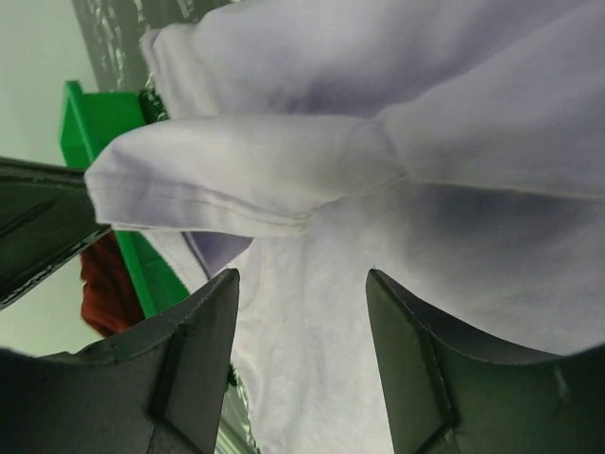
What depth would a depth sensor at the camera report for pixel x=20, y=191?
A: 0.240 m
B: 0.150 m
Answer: B
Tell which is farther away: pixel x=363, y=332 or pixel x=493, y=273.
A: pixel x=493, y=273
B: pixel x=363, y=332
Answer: B
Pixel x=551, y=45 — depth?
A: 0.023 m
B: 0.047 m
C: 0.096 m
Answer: C
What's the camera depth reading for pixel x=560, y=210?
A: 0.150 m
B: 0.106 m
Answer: B
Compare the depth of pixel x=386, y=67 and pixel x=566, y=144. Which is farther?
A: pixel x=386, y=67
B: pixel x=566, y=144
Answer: A
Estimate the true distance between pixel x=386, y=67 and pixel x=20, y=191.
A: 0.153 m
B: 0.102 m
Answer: A
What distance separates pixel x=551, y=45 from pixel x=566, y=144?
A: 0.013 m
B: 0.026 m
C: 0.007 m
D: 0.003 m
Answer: B
